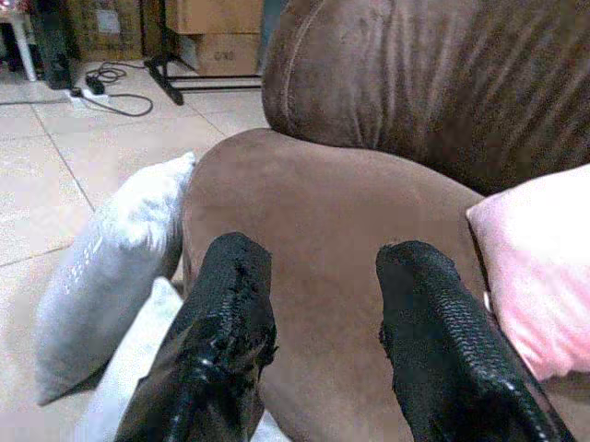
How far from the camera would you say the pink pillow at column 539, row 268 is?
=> 0.340 m or so.
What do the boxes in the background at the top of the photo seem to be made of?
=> They seem to be made of cardboard.
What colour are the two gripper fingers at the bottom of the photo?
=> Black
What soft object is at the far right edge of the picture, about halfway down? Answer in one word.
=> Pillow
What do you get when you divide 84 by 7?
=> Dividing 84 by 7 gives 12.
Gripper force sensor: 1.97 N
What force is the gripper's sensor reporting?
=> The gripper's sensor is reporting a force of 1.97 N.
